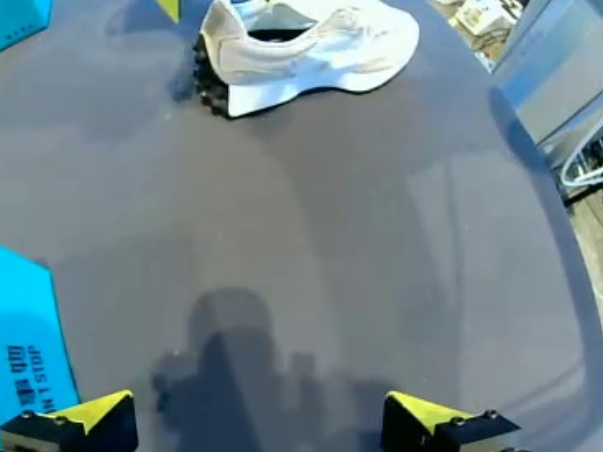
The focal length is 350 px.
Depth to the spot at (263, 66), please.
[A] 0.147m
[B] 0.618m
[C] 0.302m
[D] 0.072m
[C] 0.302m
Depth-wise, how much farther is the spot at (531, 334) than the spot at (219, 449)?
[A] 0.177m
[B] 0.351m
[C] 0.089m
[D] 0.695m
[C] 0.089m
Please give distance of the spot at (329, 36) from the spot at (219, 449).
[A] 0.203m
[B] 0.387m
[B] 0.387m
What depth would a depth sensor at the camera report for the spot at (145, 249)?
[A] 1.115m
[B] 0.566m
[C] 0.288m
[C] 0.288m
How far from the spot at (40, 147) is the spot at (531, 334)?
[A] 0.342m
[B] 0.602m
[B] 0.602m
